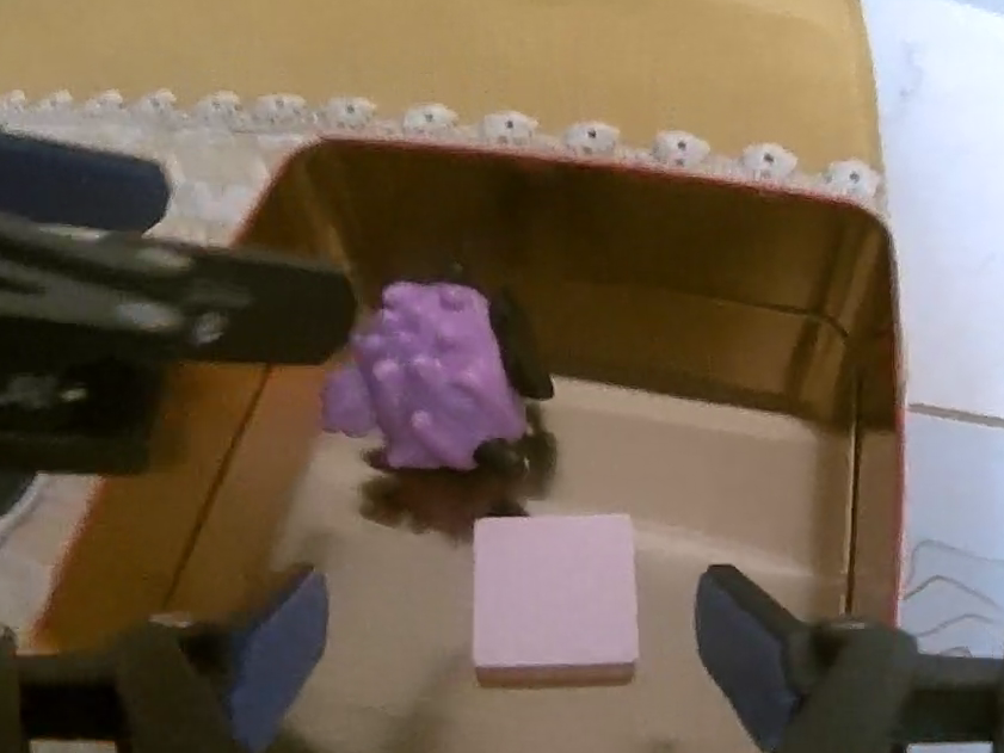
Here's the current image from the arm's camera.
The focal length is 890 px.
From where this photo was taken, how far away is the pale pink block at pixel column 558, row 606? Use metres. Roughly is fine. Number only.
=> 0.22
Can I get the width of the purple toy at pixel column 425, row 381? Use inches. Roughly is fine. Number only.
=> 2
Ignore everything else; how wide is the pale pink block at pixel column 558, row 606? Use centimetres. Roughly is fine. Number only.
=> 4
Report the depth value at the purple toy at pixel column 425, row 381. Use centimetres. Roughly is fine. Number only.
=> 22
